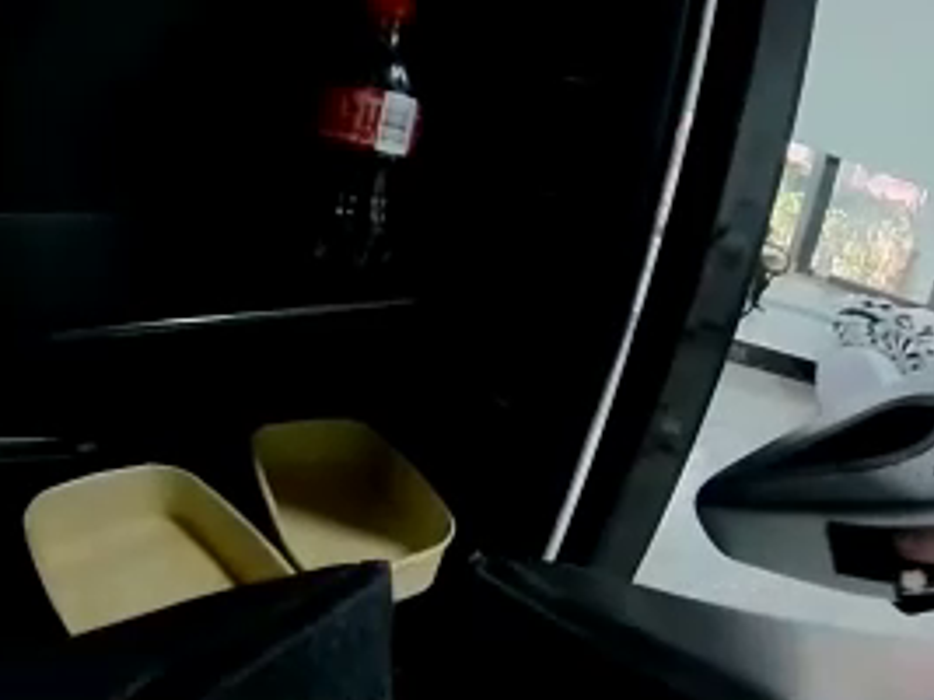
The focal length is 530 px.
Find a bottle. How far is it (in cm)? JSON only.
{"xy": [369, 113], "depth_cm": 24.5}
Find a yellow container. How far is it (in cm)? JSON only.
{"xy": [348, 502], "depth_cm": 36.4}
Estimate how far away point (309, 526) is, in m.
0.332
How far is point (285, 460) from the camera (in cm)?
37.2
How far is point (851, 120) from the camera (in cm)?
161.1
